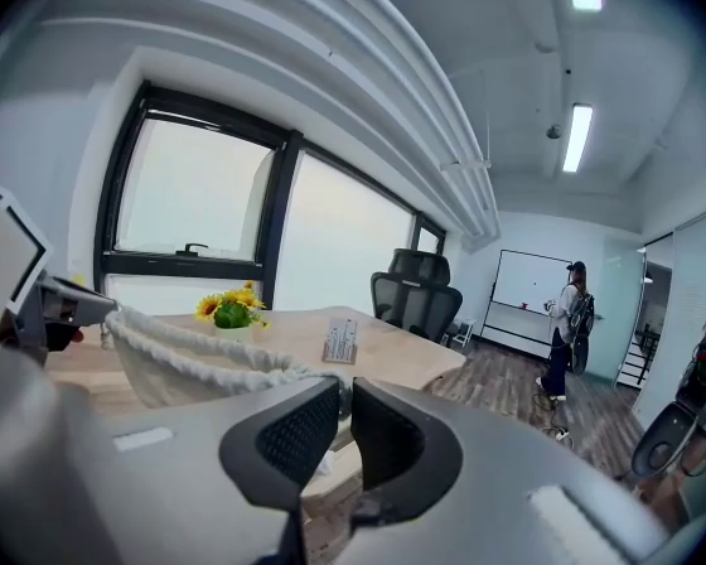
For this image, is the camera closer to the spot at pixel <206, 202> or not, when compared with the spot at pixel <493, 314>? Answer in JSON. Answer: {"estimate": true}
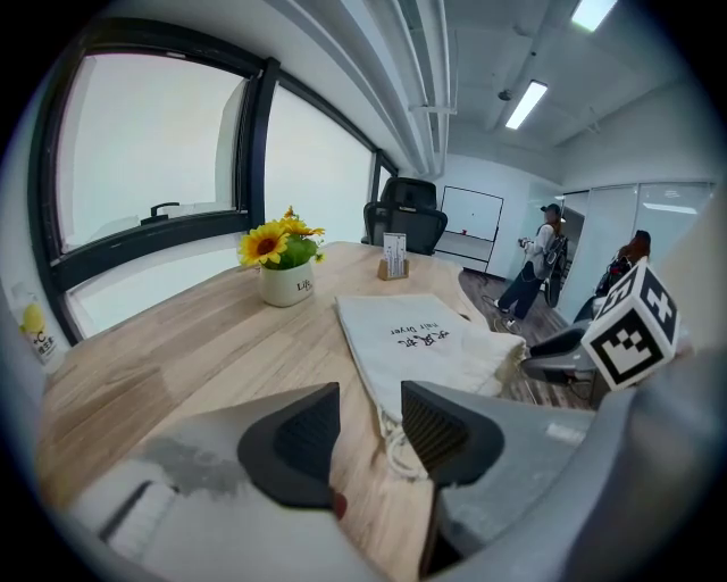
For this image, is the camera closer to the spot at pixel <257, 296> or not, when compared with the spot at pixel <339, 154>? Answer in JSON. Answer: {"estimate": true}
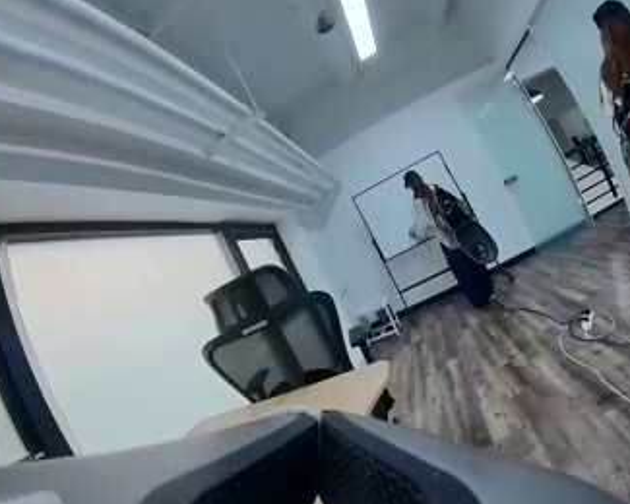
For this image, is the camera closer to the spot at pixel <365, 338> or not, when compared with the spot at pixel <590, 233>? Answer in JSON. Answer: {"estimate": true}
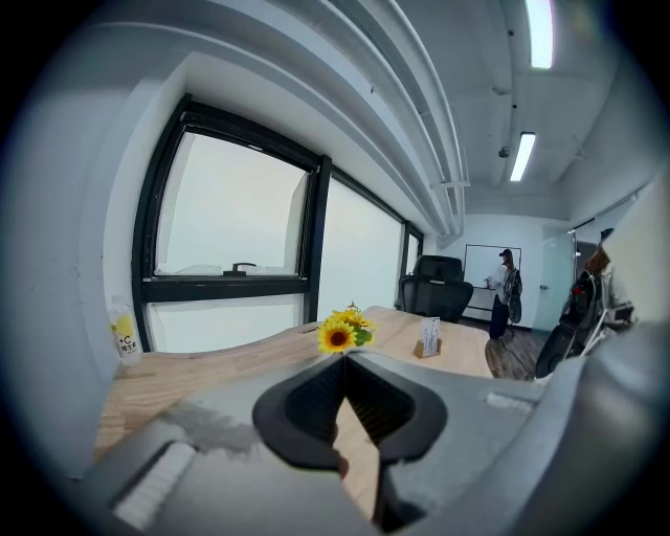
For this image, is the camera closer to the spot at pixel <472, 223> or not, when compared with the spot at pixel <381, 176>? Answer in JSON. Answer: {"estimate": false}
